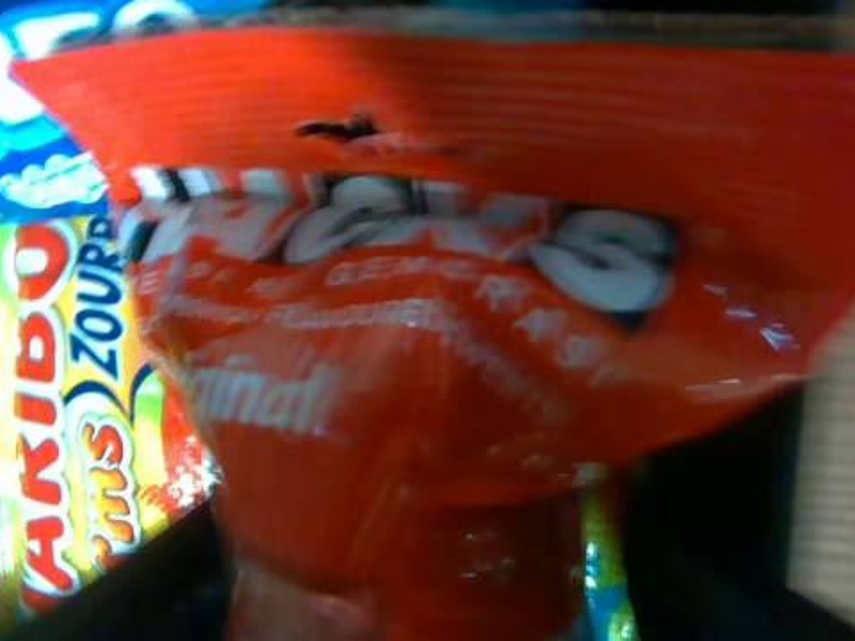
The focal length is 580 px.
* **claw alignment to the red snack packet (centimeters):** 1.4 to the right, then 4.7 up
